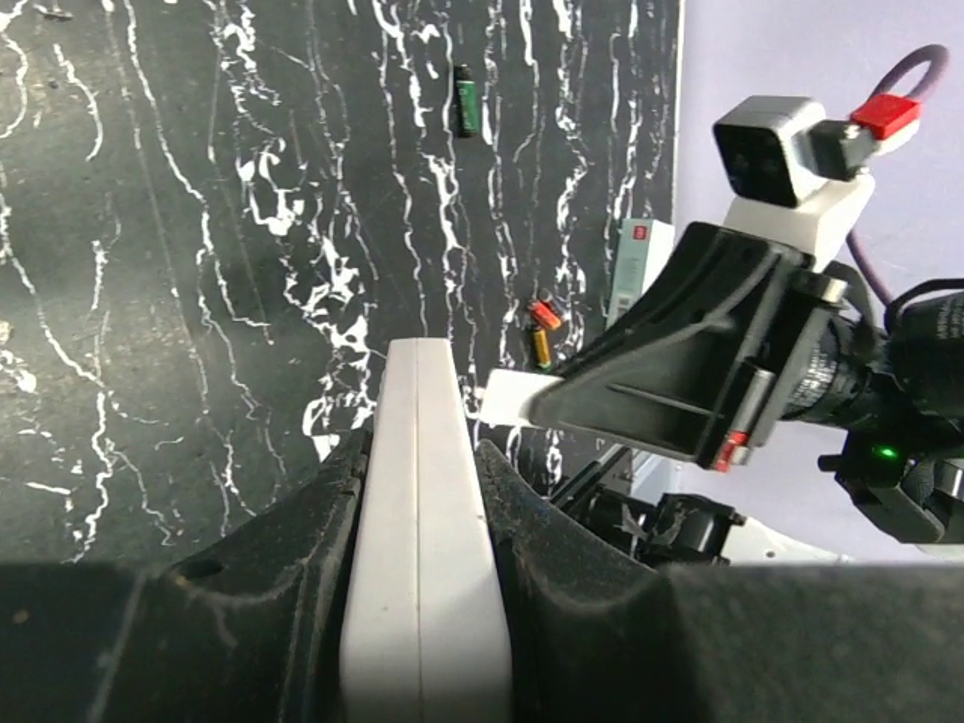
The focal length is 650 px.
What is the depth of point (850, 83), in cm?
63.7
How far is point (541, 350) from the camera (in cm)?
53.5
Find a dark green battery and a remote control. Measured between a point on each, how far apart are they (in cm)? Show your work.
Dark green battery: pixel (464, 101), depth ≈ 40.6 cm
Remote control: pixel (424, 499), depth ≈ 9.8 cm
Offset across the image ≈ 18.7 cm
Depth offset = 40.6 - 9.8 = 30.8 cm
Total distance = √(offset across the image² + depth offset²) = √(18.7² + 30.8²) = 36.0 cm
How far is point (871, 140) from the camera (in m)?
0.26
